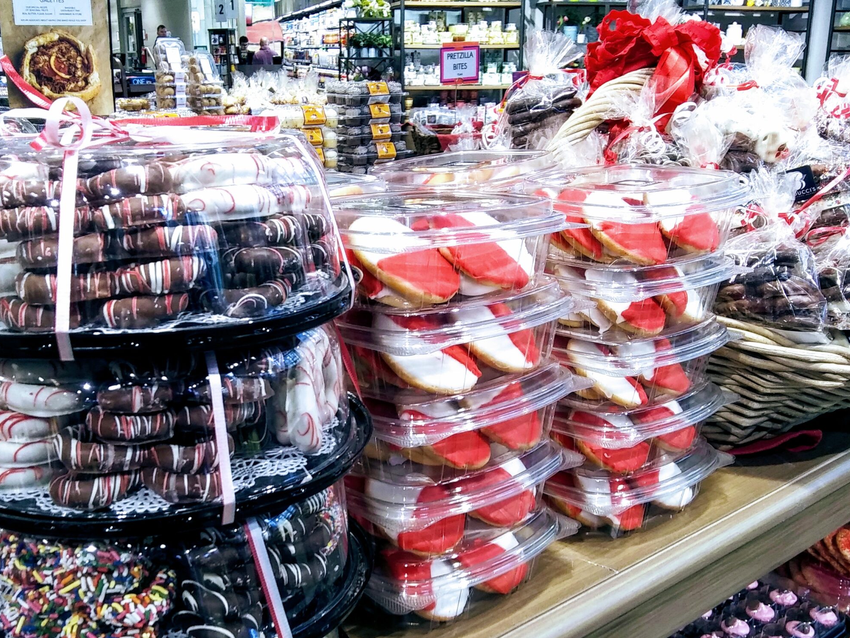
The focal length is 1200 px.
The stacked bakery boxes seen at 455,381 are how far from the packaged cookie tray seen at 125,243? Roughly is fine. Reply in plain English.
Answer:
331 millimetres
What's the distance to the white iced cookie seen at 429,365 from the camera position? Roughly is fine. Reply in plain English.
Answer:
It's about 969 millimetres away.
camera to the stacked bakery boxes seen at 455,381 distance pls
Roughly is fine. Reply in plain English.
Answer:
I'd estimate 978 millimetres.
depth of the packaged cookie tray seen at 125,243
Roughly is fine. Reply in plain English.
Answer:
About 743 millimetres.
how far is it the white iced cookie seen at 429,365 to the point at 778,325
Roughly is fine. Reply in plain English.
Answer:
My estimate is 465 millimetres.
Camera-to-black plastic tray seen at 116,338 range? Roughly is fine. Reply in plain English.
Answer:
Close to 728 millimetres.
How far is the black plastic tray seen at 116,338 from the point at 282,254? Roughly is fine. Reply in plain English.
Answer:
That's roughly 132 millimetres.
